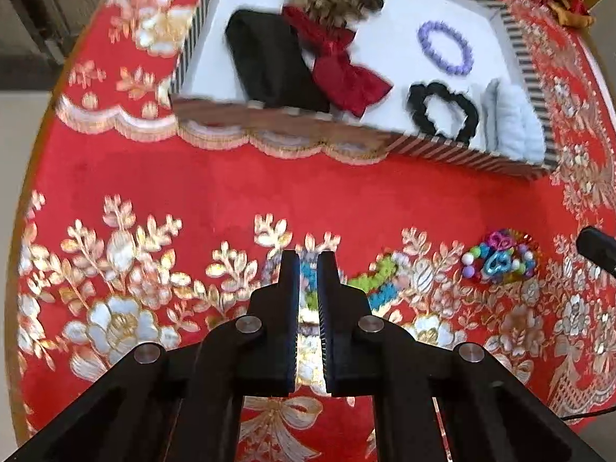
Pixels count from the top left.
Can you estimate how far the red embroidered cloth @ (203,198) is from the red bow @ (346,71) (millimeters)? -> 134
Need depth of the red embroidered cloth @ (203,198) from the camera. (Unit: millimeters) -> 205
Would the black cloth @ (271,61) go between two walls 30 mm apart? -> No.
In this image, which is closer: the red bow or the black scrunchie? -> red bow
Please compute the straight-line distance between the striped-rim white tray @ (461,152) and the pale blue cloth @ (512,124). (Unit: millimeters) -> 73
